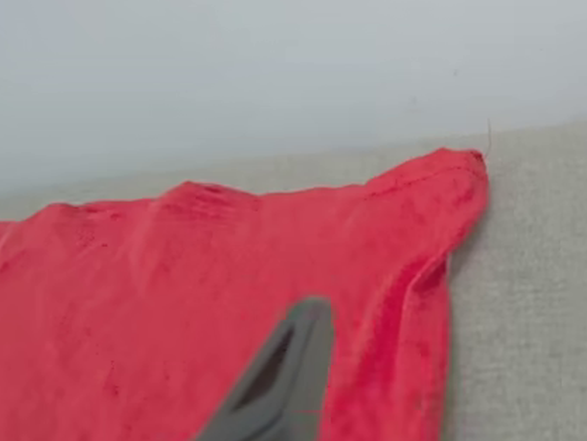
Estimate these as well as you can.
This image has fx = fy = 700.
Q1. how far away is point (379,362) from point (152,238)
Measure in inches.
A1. About 6.4 inches.

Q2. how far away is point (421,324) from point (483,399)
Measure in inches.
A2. About 1.6 inches.

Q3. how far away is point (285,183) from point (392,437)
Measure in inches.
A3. About 7.8 inches.

